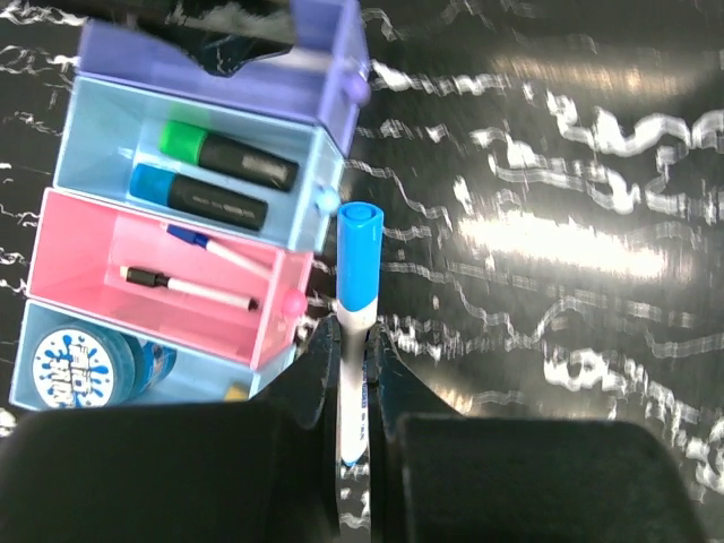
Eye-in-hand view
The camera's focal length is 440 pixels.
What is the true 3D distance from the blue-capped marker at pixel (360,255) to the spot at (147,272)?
27.5 centimetres
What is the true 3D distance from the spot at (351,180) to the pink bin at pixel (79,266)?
21.3 centimetres
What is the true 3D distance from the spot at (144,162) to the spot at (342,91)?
17.7 centimetres
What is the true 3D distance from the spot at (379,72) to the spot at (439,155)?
7.7 centimetres
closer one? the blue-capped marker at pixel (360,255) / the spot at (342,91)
The blue-capped marker at pixel (360,255)
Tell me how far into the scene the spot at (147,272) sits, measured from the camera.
33.9 centimetres
